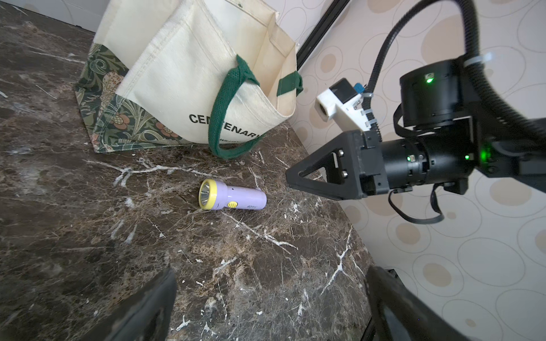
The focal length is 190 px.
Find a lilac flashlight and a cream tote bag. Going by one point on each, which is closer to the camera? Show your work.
Lilac flashlight: at (219, 195), depth ≈ 29.4 cm
Cream tote bag: at (190, 76), depth ≈ 21.7 cm
Depths: 21.7 < 29.4
Closer: cream tote bag
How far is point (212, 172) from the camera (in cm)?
36.8
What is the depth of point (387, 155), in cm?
21.4
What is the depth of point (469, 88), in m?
0.19
